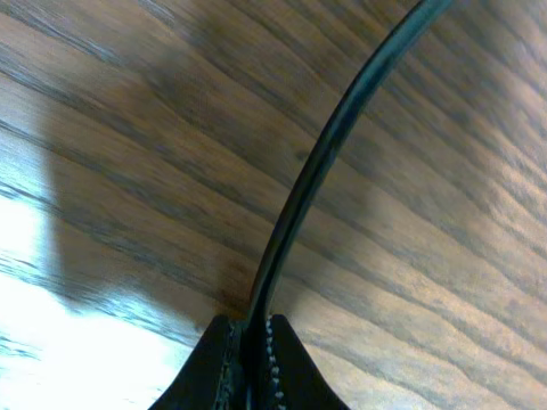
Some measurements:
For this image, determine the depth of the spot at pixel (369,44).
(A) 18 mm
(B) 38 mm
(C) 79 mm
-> C
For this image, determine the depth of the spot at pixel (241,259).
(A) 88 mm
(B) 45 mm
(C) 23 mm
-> A
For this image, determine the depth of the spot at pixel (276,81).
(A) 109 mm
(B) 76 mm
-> B
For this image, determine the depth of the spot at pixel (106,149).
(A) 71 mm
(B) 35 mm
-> A
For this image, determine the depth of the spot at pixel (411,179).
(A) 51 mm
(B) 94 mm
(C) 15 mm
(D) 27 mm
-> B
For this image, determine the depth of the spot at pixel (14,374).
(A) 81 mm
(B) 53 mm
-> A
